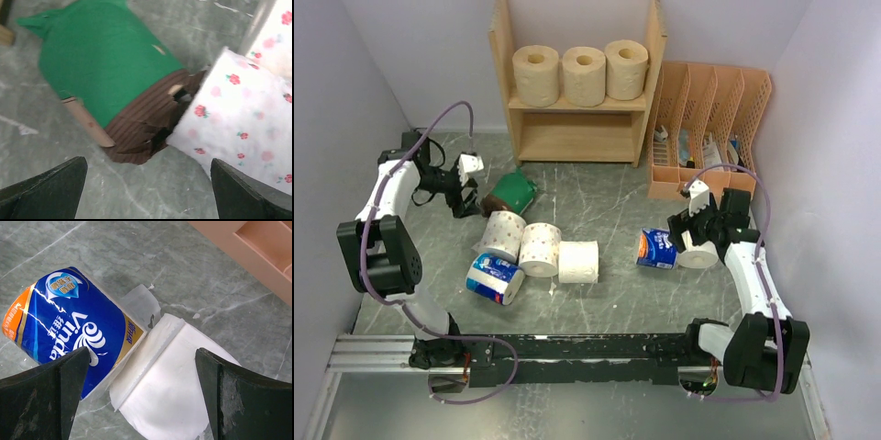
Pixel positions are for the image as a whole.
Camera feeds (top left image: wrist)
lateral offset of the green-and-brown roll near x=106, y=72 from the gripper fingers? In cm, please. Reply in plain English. The sideways correction needed to align the end effector with the green-and-brown roll near x=106, y=72 is 4.5 cm to the left.
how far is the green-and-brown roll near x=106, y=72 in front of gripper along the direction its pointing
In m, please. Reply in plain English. The green-and-brown roll near x=106, y=72 lies ahead of the gripper tips, along the gripper axis, by 0.079 m.
